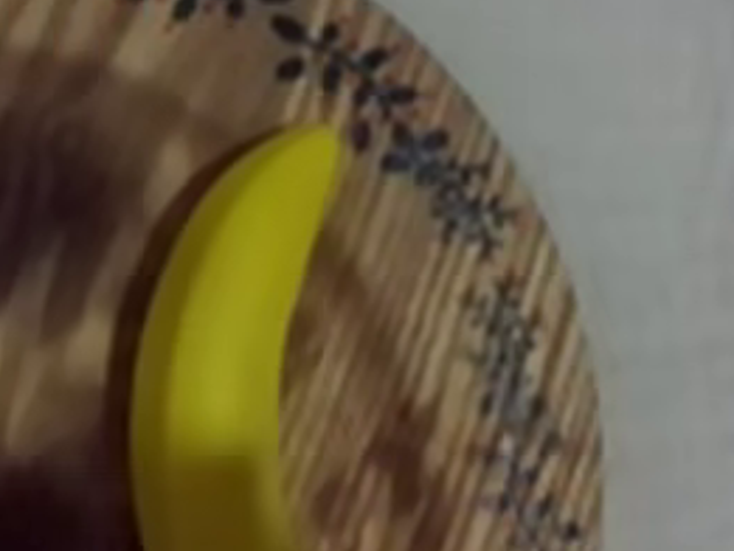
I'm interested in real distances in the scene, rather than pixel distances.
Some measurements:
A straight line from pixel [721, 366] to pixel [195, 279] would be 17 cm long.
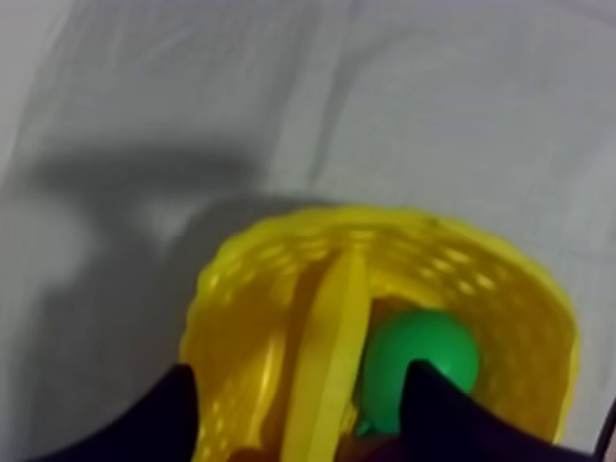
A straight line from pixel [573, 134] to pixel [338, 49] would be 20 cm long.
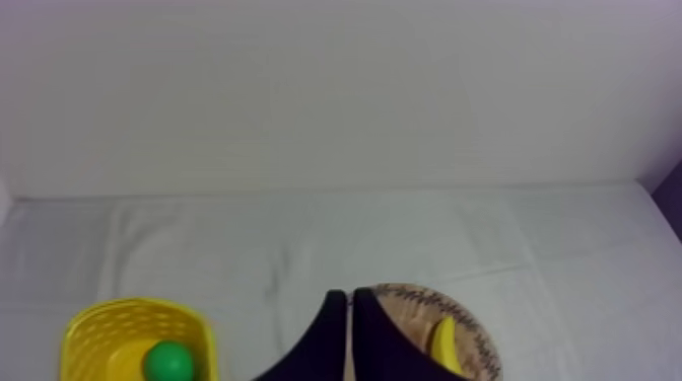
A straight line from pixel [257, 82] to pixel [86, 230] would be 40 cm long.
